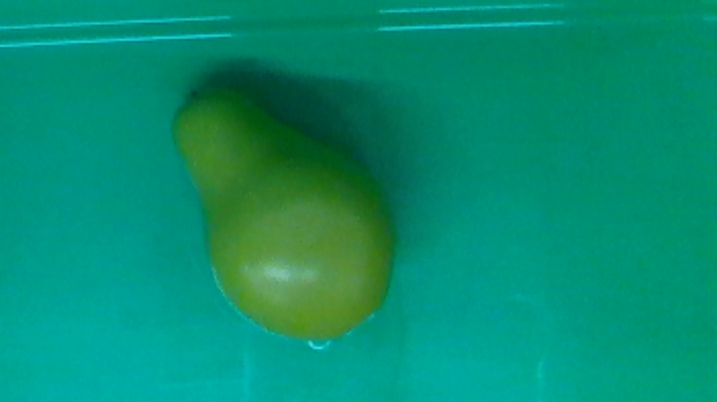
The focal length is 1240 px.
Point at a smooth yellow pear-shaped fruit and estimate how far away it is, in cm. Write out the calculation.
Location: (299, 223)
Endpoints: (262, 108), (329, 337)
Size in pixels = √((329 - 262)² + (337 - 108)²) = 239 px
True size ≈ 8.4 cm
Distance = focal length · true size / size in pixels = 1240 · 8.4 / 239 = 43.6 cm
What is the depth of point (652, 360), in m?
0.468
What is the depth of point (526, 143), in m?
0.470
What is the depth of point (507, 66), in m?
0.470
